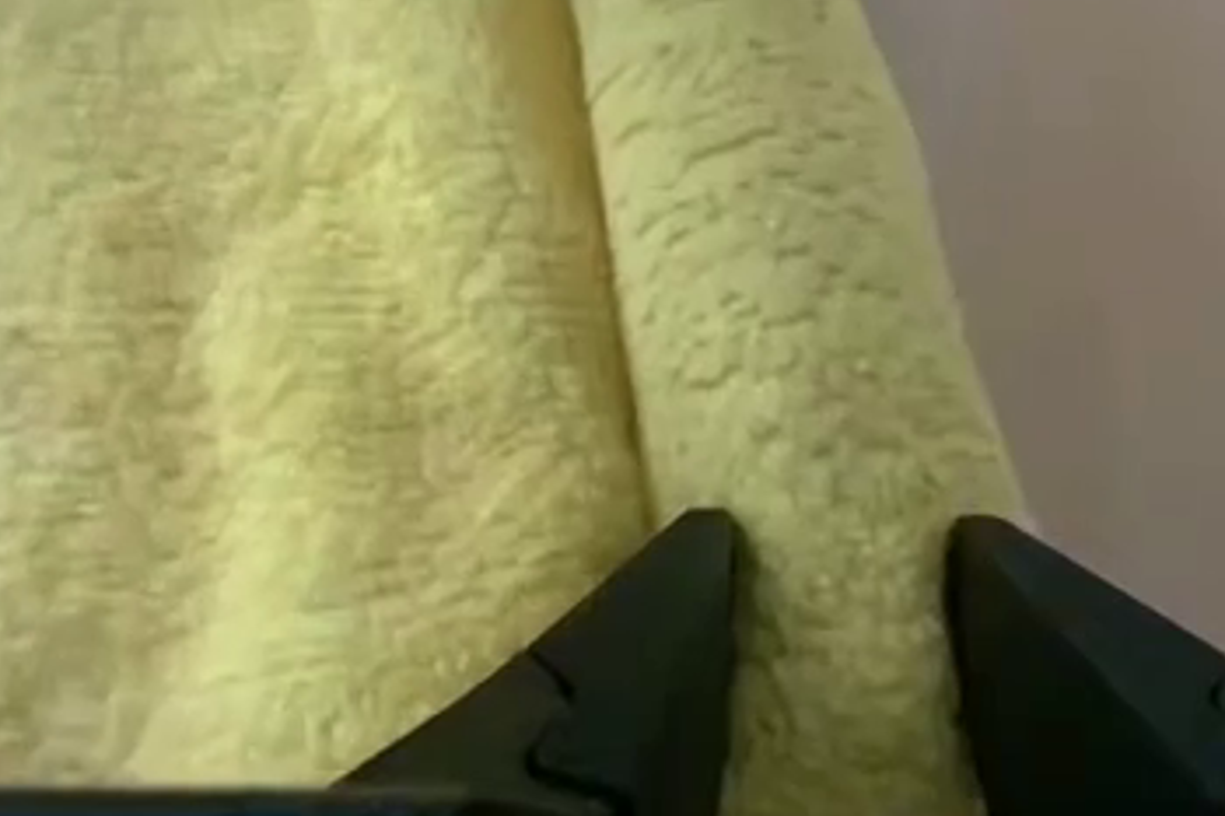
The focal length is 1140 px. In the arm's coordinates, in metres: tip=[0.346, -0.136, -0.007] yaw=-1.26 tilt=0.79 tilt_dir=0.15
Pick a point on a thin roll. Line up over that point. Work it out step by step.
Thin roll: pixel (750, 260)
Spot straight below the gripper: (863, 573)
Gap right in the image ≈ -0.013 m
Gap up in the image ≈ 0.025 m
Image right, in the arm's axes = (cos(yaw), sin(yaw)) = (cos(-1.26), sin(-1.26)) = (0.306, -0.952)
Image up, in the arm's axes = (-sin(yaw), cos(yaw)) = (0.952, 0.306)
Move = gap right × image right + gap up × image up = -0.013 × (0.306, -0.952) + 0.025 × (0.952, 0.306) = (0.020, 0.020) m
New position = tip + move = (0.346, -0.136) + (0.020, 0.020) = (0.366, -0.116) m
Distance to move = √(0.020² + 0.020²) = 0.028 m
Lined up before moving (within 0.02 m)? 0.028 ≥ 0.02, so no
